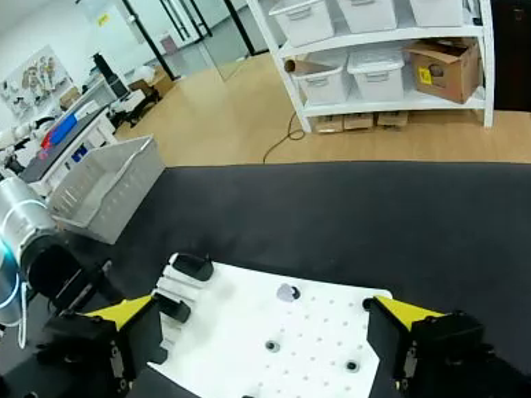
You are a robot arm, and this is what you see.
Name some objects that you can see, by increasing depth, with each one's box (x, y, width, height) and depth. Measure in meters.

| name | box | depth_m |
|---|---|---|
| gray plastic basket | [48, 136, 117, 108] | 0.663 |
| white metal shelf | [279, 10, 204, 48] | 1.088 |
| brown cardboard box | [406, 38, 76, 65] | 1.148 |
| white plastic bin | [347, 48, 58, 54] | 1.357 |
| white metal shelf | [303, 74, 183, 44] | 1.401 |
| white plastic bin | [294, 51, 57, 55] | 1.551 |
| brown cardboard box | [376, 111, 33, 17] | 1.557 |
| brown cardboard box | [343, 113, 30, 17] | 1.682 |
| brown cardboard box | [313, 115, 30, 18] | 1.743 |

